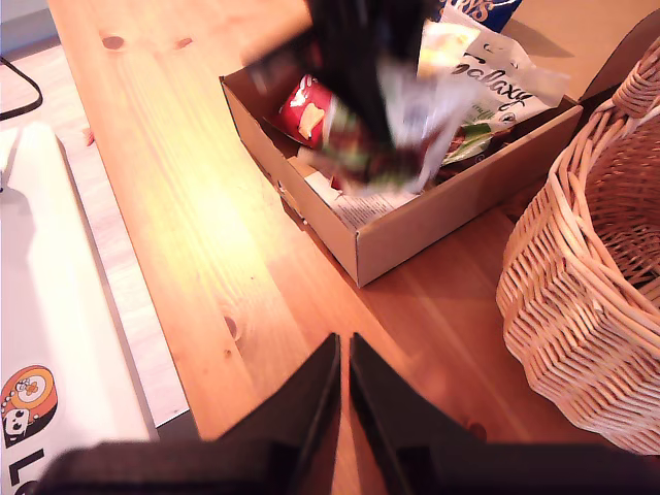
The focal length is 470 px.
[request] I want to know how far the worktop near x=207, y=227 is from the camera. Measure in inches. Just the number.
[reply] 15.3
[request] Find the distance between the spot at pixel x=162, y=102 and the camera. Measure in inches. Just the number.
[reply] 19.0
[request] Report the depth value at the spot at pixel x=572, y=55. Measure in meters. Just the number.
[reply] 0.374
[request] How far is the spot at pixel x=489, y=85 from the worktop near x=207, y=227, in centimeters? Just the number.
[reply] 25.3
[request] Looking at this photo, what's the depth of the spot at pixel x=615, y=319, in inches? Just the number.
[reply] 7.9
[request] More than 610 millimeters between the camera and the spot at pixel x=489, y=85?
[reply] no
